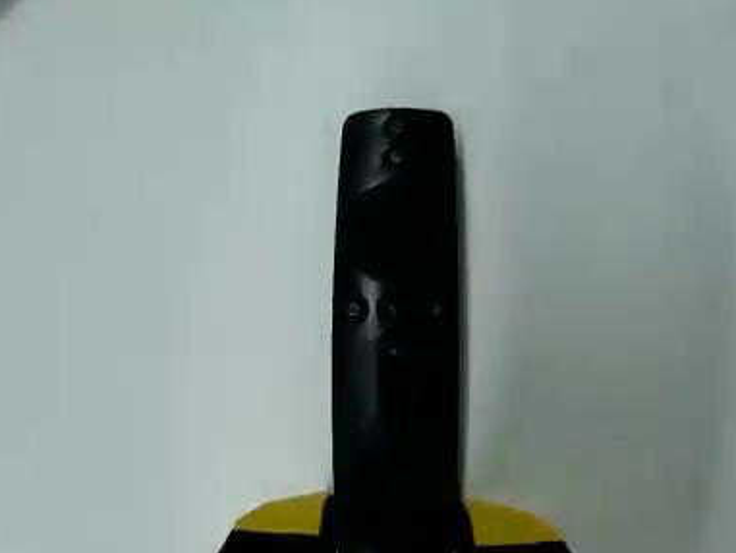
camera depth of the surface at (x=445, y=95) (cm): 14.0
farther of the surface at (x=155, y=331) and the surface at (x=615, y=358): surface at (x=155, y=331)
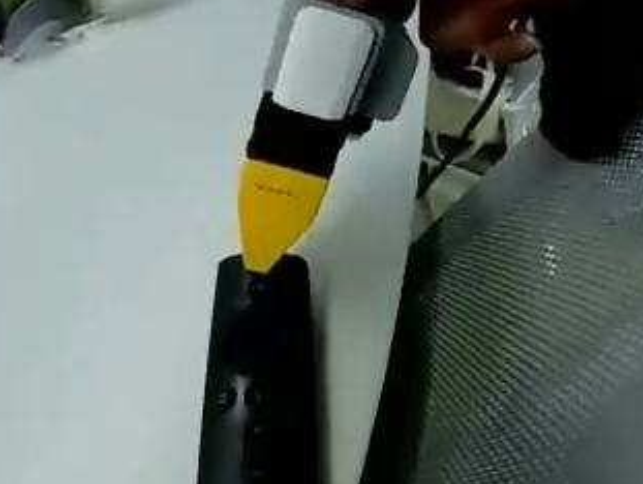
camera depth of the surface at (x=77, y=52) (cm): 43.7
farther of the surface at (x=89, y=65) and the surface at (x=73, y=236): surface at (x=89, y=65)
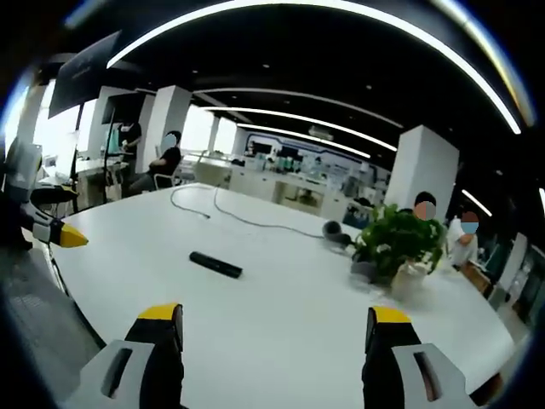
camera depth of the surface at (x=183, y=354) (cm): 20.3
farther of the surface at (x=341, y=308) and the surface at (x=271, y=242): surface at (x=271, y=242)
